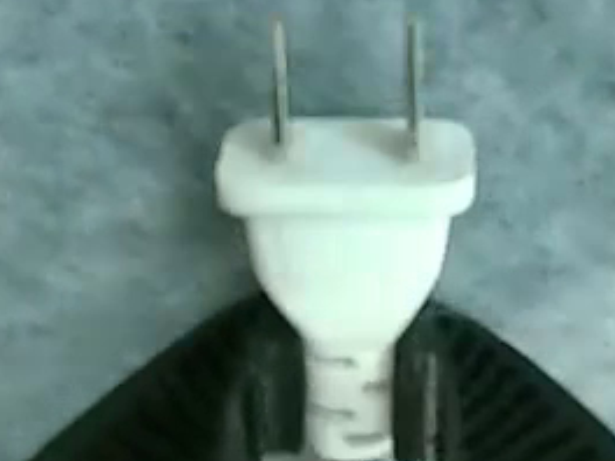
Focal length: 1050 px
A string stretched from point x=415, y=264 to the white two-prong plug at x=345, y=196 would measure 11mm.
The depth of point x=271, y=301 is 119mm.
From where the picture was taken, point x=341, y=275 is about 108mm away.
distance from point x=341, y=275 to point x=571, y=33 is roughly 35mm
The depth of the white two-prong plug at x=345, y=196 is 102mm.
